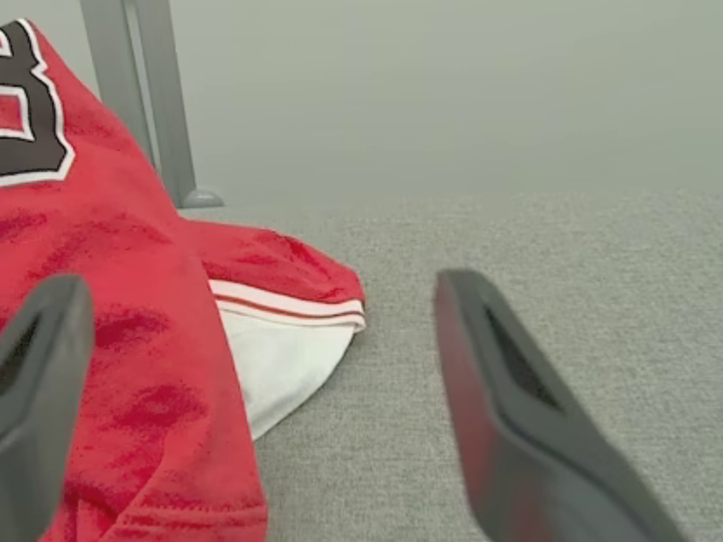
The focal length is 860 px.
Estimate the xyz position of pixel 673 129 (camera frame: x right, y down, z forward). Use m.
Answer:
(0.269, -0.124, 0.794)

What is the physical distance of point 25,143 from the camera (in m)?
0.268

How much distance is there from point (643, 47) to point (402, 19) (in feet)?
0.666

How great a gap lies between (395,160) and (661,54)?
23.8cm

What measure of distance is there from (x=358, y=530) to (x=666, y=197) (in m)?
0.281

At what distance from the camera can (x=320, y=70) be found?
757mm

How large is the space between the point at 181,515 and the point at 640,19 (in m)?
0.645

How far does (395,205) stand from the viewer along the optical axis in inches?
18.61

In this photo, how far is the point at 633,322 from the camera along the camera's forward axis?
0.363 metres

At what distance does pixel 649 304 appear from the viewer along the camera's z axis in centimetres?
37.2

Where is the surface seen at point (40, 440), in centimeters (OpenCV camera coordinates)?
(-3.2, 1.7, 8.5)

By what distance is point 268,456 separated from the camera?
295 mm

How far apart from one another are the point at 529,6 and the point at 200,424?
58.8cm

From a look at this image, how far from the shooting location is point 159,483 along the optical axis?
231 mm

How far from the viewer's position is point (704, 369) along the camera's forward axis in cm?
33.5

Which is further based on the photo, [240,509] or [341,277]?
[341,277]

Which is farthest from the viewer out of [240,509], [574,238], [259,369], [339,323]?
[574,238]

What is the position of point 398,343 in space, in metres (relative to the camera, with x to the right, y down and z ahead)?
(0.014, 0.029, 0.350)

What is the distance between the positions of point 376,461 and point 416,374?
0.158 feet

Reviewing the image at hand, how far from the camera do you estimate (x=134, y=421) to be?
0.247 metres

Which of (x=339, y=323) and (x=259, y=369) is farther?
(x=339, y=323)

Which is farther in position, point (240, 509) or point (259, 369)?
point (259, 369)

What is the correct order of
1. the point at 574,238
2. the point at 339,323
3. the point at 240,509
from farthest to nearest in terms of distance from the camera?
1. the point at 574,238
2. the point at 339,323
3. the point at 240,509
